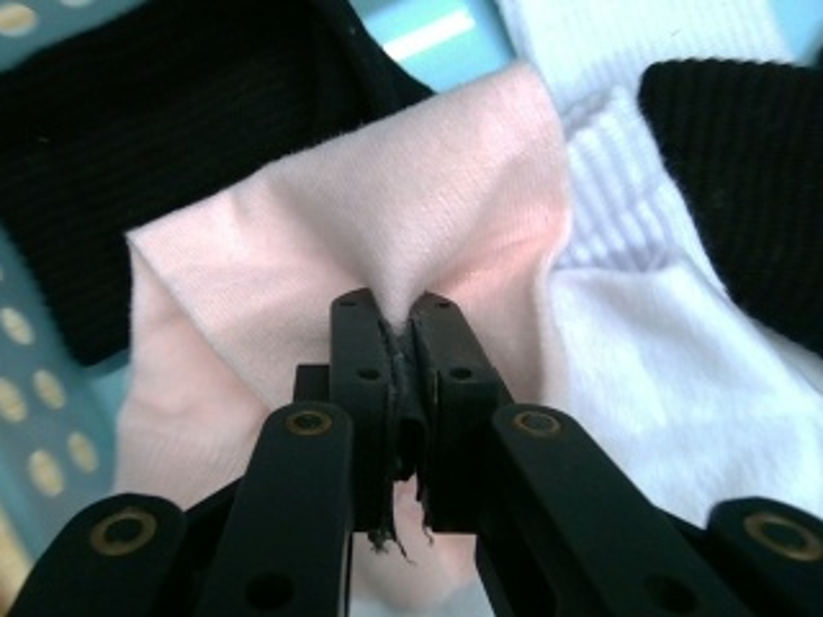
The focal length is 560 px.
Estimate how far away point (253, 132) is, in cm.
13.4
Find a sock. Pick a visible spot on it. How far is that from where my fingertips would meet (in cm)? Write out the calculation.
Where the fingertips would meet: at (389, 345), depth ≈ 11.4 cm
Sock: at (163, 104), depth ≈ 13.3 cm
Ahead = object depth − fingertip depth = 13.3 − 11.4 = 1.9 cm
Right of the fingertips ≈ -5.2 cm
Down from the fingertips ≈ -5.7 cm
Total distance = √(ahead² + right² + down²) = √(1.9² + (-5.2)² + (-5.7)²) = 7.9 cm
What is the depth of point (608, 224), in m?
0.121
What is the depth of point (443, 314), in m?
0.103
